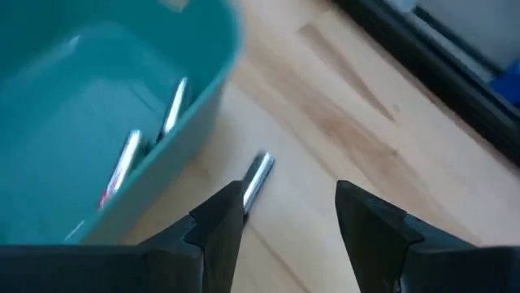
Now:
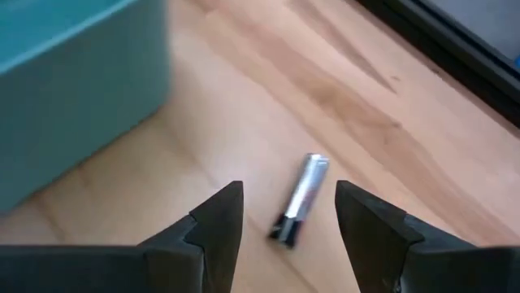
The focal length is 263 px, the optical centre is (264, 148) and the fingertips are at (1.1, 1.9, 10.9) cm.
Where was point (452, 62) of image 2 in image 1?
[448, 93]
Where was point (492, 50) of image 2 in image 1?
[476, 77]
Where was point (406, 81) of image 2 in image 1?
[405, 110]
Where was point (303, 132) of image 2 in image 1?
[311, 160]
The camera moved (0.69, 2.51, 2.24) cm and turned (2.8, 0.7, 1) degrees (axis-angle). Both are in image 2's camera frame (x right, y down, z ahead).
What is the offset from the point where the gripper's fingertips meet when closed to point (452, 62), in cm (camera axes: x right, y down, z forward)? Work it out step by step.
Match in image 1: (448, 93)
Lens distortion: small
Corrected for the turn = (448, 93) rotated by (-2.8, -0.7, -1) degrees = (441, 104)
Shift in y = 104 - 62 = 42 px
Pixels from centre = 104 - 148 = -44 px
Depth = (focal length · move down - pixels from centre · move ahead) / shift = (263 · 2.51 - (-44) · 2.24) / 42 = (660.13 - (-98.56)) / 42 = 758.69 / 42 = 18.1 cm
Right of the camera ≈ 13.1 cm
Down from the camera ≈ -6.0 cm
From the fingertips = (right, down, depth) - fingertips = (13.1, -6.0, 18.1) - (1.1, 1.9, 10.9) = (12.0, -7.9, 7.2) cm
Between the fingers? no
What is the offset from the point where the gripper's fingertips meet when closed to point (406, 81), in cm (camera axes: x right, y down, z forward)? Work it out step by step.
Match in image 1: (405, 110)
Lens distortion: small
Corrected for the turn = (405, 110) rotated by (-2.8, -0.7, -1) degrees = (399, 121)
Shift in y = 121 - 81 = 40 px
Pixels from centre = 121 - 148 = -27 px
Depth = (focal length · move down - pixels from centre · move ahead) / shift = (263 · 2.51 - (-27) · 2.24) / 40 = (660.13 - (-60.48)) / 40 = 720.61 / 40 = 18.0 cm
Right of the camera = (x - centre x) · depth / focal length = (406 - 264) · 18.0 / 263 = 9.7 cm
Down from the camera = (y - centre y) · depth / focal length = (81 - 148) · 18.0 / 263 = -4.6 cm
From the fingertips = (right, down, depth) - fingertips = (9.7, -4.6, 18.0) - (1.1, 1.9, 10.9) = (8.6, -6.5, 7.1) cm
Between the fingers? no
